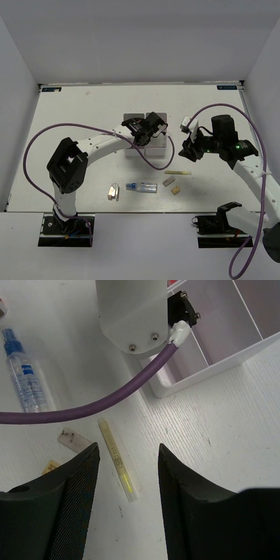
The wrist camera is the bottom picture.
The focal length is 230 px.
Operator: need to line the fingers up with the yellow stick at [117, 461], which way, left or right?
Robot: left
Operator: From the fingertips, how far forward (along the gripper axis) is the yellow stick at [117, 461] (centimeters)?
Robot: 7.2 centimetres
